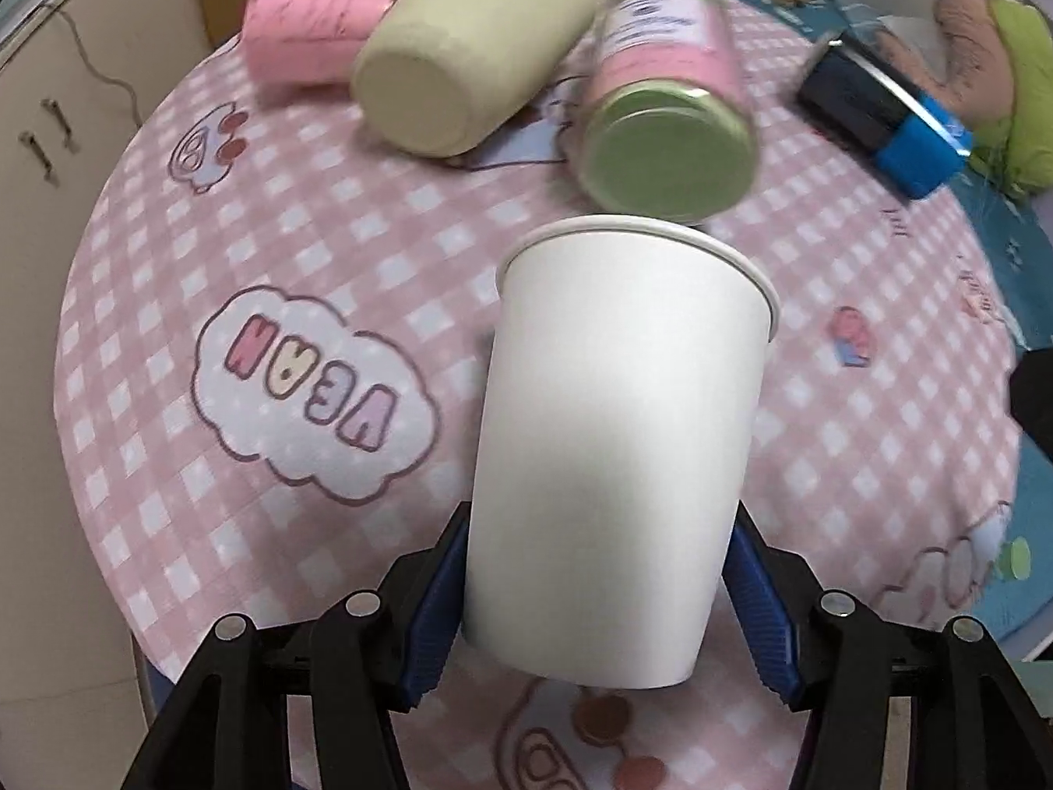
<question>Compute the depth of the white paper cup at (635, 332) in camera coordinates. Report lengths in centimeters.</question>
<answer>8.7 cm.</answer>
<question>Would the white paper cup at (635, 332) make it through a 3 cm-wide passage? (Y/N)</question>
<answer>N</answer>
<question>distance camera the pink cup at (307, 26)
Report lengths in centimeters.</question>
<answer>About 13.2 cm.</answer>
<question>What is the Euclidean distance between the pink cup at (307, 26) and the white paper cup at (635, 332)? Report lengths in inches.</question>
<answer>Somewhere around 8.0 in.</answer>
